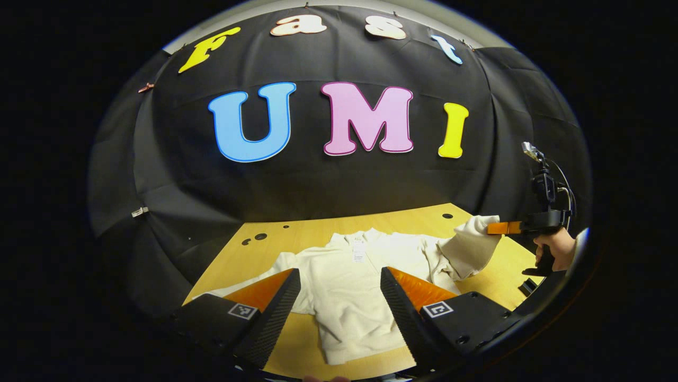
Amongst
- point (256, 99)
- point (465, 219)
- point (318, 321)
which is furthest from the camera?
point (465, 219)

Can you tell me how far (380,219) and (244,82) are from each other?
846mm

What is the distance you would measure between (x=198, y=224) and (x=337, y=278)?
68.3 centimetres

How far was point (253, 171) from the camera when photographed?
23.28 inches

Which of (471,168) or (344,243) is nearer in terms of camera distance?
(344,243)

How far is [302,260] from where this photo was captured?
480mm

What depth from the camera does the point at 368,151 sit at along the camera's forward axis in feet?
2.022

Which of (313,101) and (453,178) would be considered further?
(453,178)

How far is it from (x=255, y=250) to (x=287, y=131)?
0.497 meters

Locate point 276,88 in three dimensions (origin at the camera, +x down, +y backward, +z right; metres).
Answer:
(-0.429, -0.463, -0.215)

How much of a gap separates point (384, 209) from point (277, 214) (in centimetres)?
48.7

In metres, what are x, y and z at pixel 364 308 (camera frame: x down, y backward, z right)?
(0.284, -0.293, 0.061)

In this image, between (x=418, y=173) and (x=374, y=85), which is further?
(x=418, y=173)

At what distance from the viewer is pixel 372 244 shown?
537 mm

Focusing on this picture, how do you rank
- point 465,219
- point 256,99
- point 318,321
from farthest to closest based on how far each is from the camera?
1. point 465,219
2. point 256,99
3. point 318,321

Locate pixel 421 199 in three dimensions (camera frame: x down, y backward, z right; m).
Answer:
(0.027, -0.750, 0.412)

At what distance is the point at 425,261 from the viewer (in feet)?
1.304

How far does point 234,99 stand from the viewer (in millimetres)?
442

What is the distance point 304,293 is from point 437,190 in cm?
75.6

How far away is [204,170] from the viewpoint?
538 millimetres

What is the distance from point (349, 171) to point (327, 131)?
19.3cm

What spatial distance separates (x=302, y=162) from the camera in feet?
1.989

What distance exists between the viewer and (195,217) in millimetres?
576
